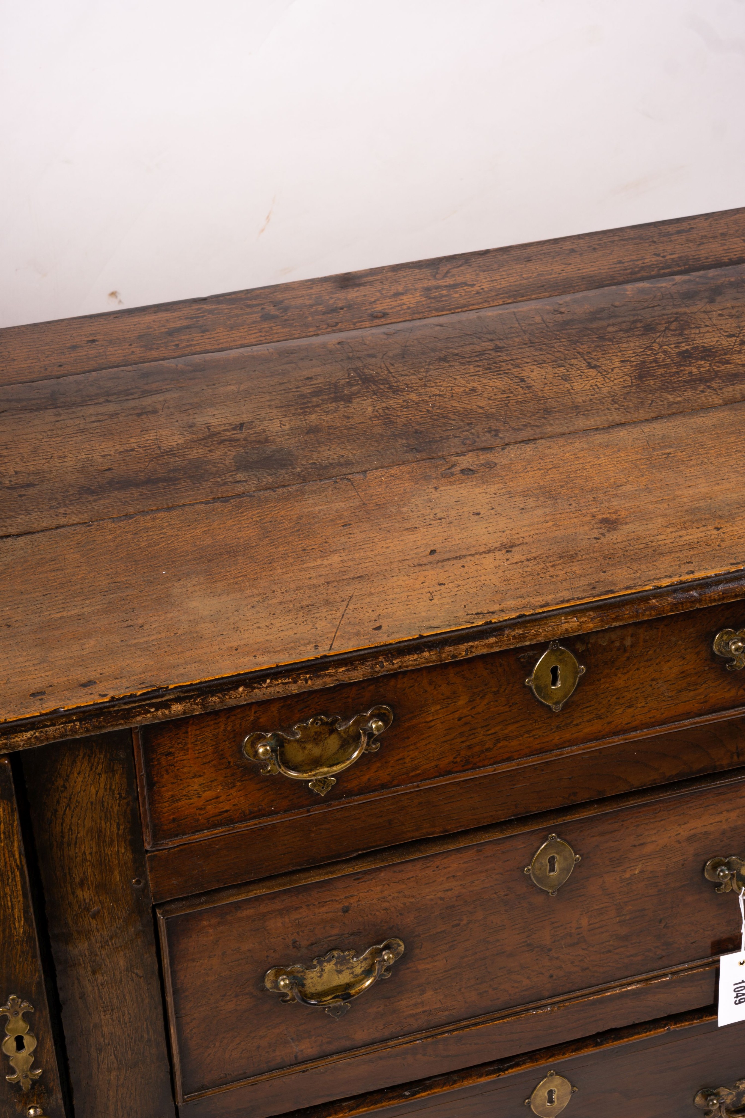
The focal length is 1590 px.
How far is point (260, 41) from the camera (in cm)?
152.3
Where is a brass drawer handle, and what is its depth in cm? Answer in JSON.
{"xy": [317, 746], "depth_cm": 104.5}
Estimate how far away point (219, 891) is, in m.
1.087
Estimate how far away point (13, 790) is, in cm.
99.4
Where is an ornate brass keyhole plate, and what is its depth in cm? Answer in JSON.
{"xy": [555, 677], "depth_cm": 107.8}
